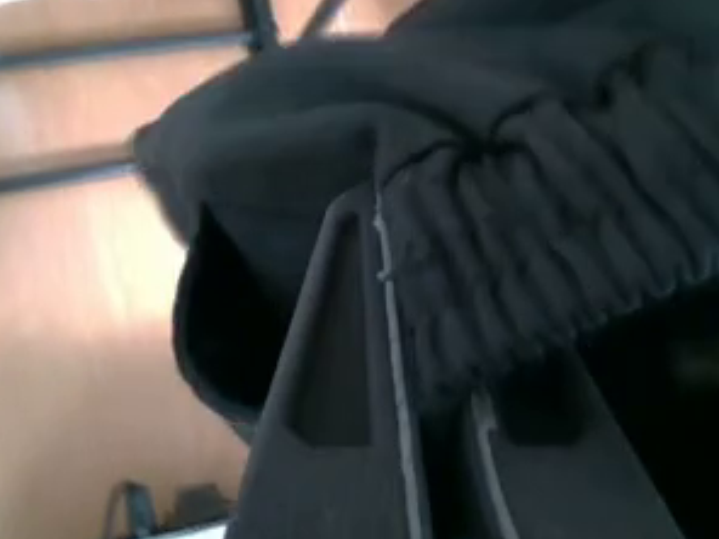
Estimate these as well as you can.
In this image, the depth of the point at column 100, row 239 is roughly 106.4 cm.
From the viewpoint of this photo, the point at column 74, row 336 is 103.9 cm away.
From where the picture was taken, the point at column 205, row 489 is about 104.9 cm away.
